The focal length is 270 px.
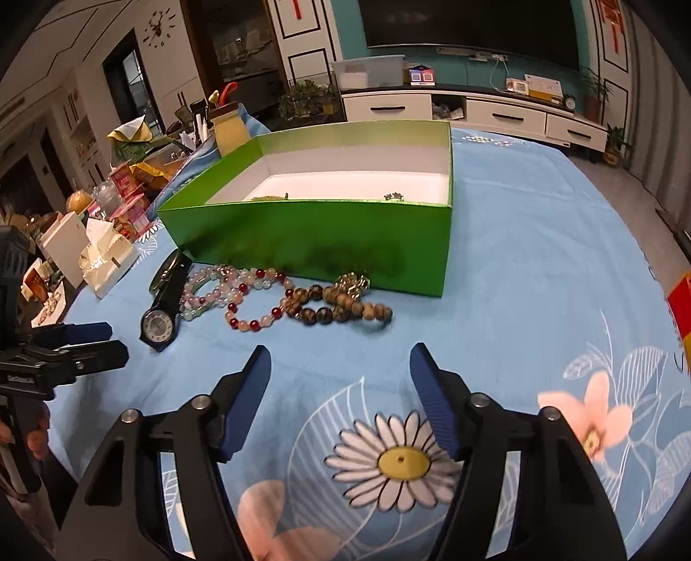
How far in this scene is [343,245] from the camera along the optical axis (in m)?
0.172

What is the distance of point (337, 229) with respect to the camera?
16.3 cm

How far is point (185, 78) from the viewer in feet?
5.657

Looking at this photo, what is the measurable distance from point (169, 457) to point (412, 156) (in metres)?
0.382

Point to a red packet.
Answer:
(680, 302)

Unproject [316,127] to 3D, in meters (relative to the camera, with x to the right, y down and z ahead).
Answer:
(-0.033, -0.201, 0.306)

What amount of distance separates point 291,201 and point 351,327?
91 mm

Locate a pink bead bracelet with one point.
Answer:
(207, 289)

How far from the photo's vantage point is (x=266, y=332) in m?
0.184

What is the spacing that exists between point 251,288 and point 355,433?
14.6cm

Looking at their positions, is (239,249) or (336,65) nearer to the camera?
(239,249)

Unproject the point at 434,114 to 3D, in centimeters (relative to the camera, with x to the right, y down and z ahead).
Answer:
(63.2, -113.1, 147.1)

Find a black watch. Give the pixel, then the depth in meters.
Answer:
(161, 322), 0.186 meters

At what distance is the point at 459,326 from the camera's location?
16.0 cm

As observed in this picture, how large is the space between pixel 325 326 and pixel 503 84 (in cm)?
219.1

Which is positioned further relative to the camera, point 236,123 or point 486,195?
point 236,123

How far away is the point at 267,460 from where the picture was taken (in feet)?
0.394

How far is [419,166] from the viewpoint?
30.3cm

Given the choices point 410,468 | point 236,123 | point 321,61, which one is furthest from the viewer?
point 321,61

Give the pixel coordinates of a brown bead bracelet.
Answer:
(341, 307)

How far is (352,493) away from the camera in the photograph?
0.337 feet
